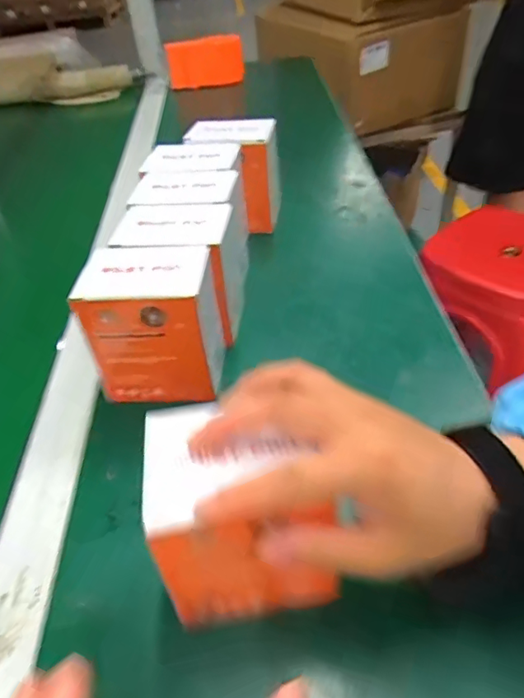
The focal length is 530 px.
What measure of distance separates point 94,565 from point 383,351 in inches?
10.56

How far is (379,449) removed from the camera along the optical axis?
0.739ft

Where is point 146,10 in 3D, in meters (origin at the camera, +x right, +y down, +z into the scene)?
(-0.221, -0.647, 1.017)

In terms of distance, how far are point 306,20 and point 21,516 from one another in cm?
134.0

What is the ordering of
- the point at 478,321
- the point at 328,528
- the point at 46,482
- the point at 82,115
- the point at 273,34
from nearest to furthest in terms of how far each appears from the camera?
the point at 328,528
the point at 46,482
the point at 478,321
the point at 82,115
the point at 273,34

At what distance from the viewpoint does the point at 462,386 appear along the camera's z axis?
1.324 feet

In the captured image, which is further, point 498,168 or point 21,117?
point 498,168

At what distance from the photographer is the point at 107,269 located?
37.6 cm

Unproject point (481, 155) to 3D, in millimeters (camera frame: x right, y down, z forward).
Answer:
(504, -444, 1223)

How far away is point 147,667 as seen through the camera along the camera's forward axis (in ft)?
0.85

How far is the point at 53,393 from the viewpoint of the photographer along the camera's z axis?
41.3 cm

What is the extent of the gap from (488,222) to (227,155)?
732mm

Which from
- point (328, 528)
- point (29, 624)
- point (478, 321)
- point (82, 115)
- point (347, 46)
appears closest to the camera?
point (328, 528)

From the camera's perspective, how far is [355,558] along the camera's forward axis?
0.23 metres

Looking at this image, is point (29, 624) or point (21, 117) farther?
point (21, 117)

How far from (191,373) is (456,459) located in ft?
0.70

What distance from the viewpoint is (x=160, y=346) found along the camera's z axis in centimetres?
37.8

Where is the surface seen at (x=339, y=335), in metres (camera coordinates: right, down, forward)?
(0.067, -0.012, 0.466)

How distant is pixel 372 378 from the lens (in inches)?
16.55

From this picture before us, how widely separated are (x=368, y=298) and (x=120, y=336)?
0.792ft

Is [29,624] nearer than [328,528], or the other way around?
[328,528]

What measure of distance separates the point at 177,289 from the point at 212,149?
0.751 ft

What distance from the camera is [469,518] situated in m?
0.23
